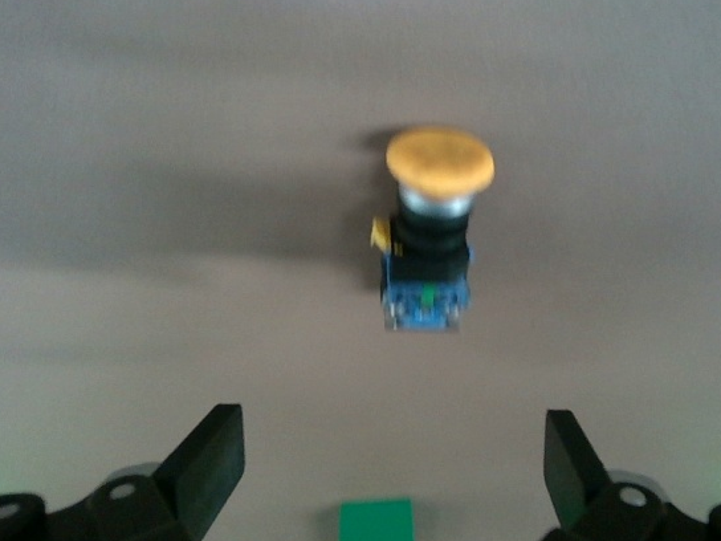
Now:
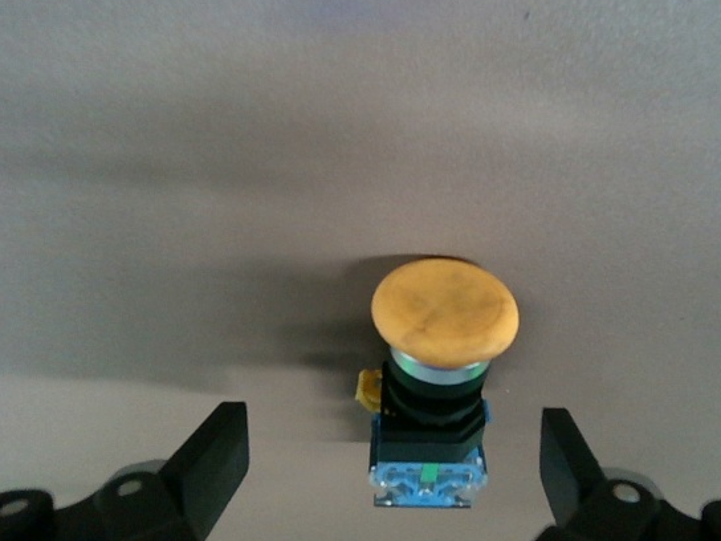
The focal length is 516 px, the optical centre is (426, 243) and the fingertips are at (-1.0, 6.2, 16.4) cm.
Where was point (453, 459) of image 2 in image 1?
[446, 279]
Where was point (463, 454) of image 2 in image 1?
[453, 275]
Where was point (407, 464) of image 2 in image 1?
[411, 286]
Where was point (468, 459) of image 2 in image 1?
[457, 279]
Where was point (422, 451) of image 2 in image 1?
[422, 275]
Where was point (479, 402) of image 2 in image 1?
[464, 241]
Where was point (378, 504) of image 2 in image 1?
[387, 329]
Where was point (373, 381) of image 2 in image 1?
[383, 226]
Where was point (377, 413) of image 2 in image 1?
[386, 249]
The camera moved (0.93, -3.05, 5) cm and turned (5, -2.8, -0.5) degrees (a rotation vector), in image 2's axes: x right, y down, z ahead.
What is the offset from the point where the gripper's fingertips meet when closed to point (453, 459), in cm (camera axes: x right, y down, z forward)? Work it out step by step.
Same point in image 1: (446, 279)
Lens distortion: small
Without the rotation = (446, 279) rotated by (-5, 2.8, 0.5) degrees = (471, 325)
Parallax in y = 325 - 459 = -134 px
Pixels from centre = 325 - 243 = 82 px
Depth = (focal length * move down - pixels from centre * move ahead) / parallax = (516 * (-3.05) - 82 * 5) / (-134) = (-1573.8 - 410) / (-134) = -1983.8 / (-134) = 14.8 cm
Right of the camera = (x - centre x) * depth / focal length = (453 - 426) * 14.8 / 516 = 0.8 cm
Down from the camera = (y - centre y) * depth / focal length = (459 - 243) * 14.8 / 516 = 6.2 cm
From the fingertips = (right, down, depth) - fingertips = (0.8, 6.2, 14.8) - (-1.0, 6.2, 16.4) = (1.8, 0.0, -1.6) cm
Between the fingers? yes
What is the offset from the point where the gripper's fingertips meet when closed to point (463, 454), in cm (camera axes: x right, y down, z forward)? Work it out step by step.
Same point in image 1: (453, 275)
Lens distortion: small
Without the rotation = (453, 275) rotated by (-5, 2.8, 0.5) degrees = (478, 321)
Parallax in y = 321 - 454 = -133 px
Pixels from centre = 321 - 243 = 78 px
Depth = (focal length * move down - pixels from centre * move ahead) / parallax = (516 * (-3.05) - 78 * 5) / (-133) = (-1573.8 - 390) / (-133) = -1963.8 / (-133) = 14.8 cm
Right of the camera = (x - centre x) * depth / focal length = (463 - 426) * 14.8 / 516 = 1.1 cm
Down from the camera = (y - centre y) * depth / focal length = (454 - 243) * 14.8 / 516 = 6.1 cm
From the fingertips = (right, down, depth) - fingertips = (1.1, 6.1, 14.8) - (-1.0, 6.2, 16.4) = (2.1, -0.1, -1.6) cm
Between the fingers? maybe
